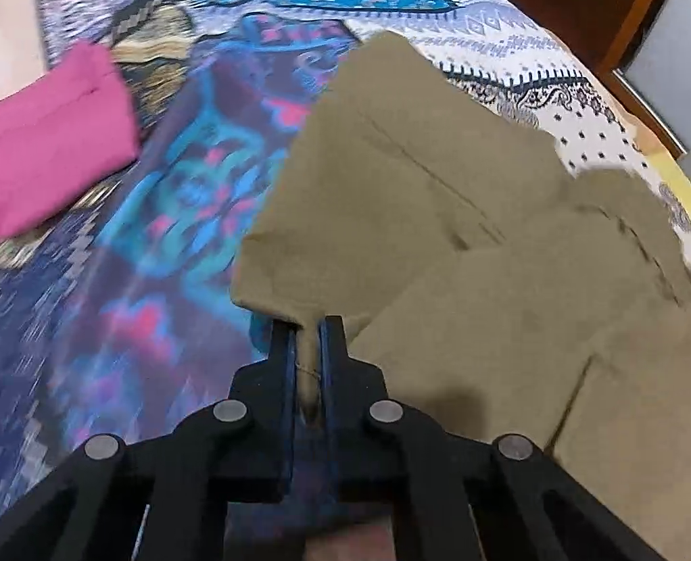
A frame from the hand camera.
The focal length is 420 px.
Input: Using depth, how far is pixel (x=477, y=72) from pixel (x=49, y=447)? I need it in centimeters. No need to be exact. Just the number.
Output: 34
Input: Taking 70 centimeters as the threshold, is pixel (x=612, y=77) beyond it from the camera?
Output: Yep
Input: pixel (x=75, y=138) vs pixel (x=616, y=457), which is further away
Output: pixel (x=75, y=138)
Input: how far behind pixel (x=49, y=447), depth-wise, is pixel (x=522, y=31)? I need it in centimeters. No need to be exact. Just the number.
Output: 18
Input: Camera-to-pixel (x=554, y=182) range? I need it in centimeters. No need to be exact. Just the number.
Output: 16
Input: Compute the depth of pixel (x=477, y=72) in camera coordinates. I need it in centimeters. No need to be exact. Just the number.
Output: 27
